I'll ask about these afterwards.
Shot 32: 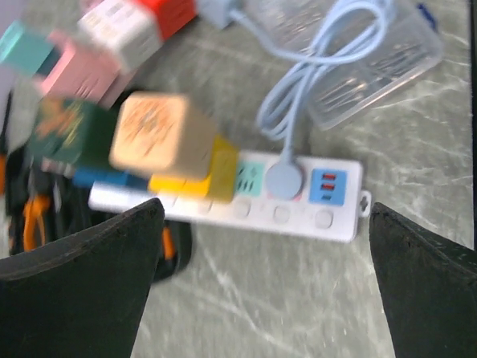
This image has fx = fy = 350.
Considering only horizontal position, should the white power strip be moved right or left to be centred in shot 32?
left
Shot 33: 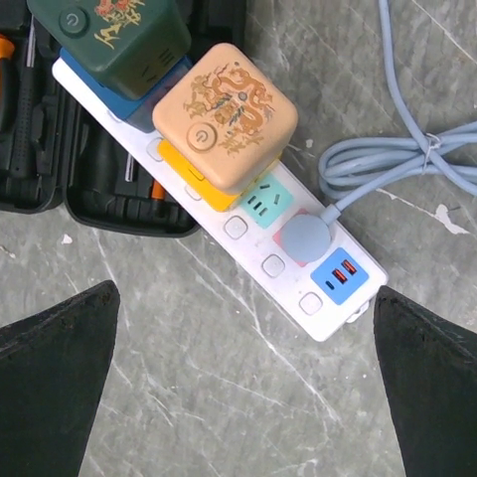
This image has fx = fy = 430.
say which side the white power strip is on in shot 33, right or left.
right
